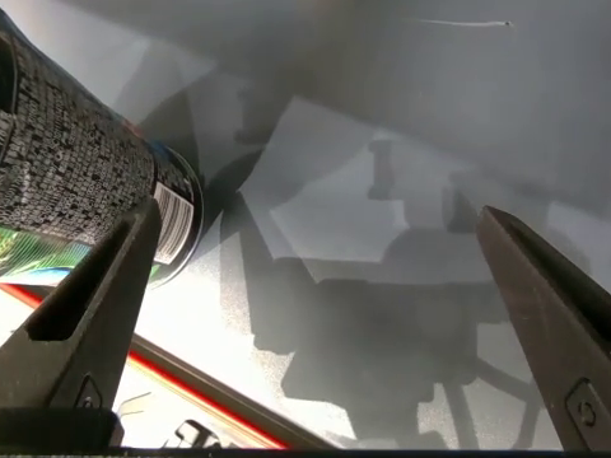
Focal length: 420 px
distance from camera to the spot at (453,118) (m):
0.180
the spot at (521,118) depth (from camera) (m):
0.177
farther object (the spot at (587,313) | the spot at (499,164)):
spot at (499,164)
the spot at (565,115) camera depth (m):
0.175
